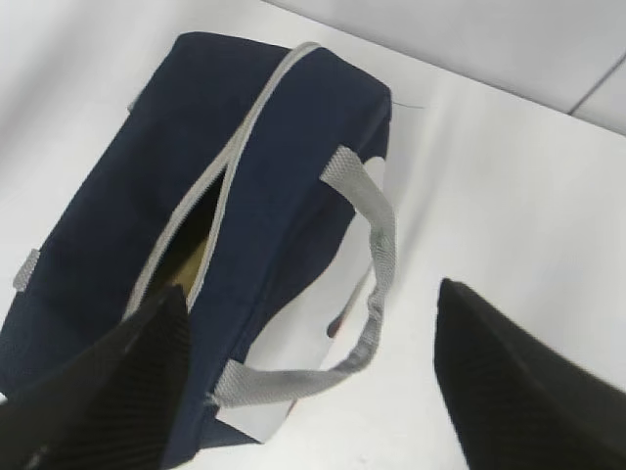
**Question:** In image terms, is the bag at x=277, y=136 left of the end effector? Reply YES or NO.
**Answer:** YES

**Question:** Tell the distance of the fingers tips to the grey webbing strap at x=245, y=386. Answer in inches. A rough figure will do.
**Answer:** 4 inches

**Question:** How much reach is still needed along the approach axis to get level with the bag at x=277, y=136? Answer in inches. A rough figure will do.
**Answer:** 4 inches

